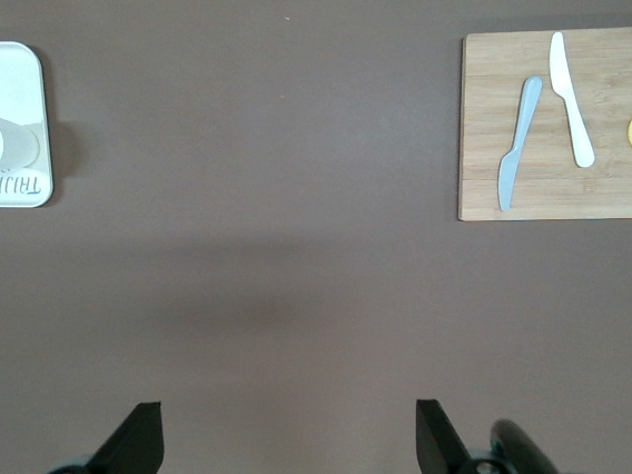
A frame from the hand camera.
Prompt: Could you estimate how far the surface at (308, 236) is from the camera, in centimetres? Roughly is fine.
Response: 61 centimetres.

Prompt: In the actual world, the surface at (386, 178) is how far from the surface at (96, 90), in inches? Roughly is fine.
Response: 16 inches.

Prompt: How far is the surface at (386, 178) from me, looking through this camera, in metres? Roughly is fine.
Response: 0.59 metres.

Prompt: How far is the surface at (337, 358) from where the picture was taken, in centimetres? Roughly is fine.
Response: 63 centimetres.

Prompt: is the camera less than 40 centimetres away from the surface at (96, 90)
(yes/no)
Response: No.

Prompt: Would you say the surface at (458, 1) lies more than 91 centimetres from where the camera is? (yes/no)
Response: No.

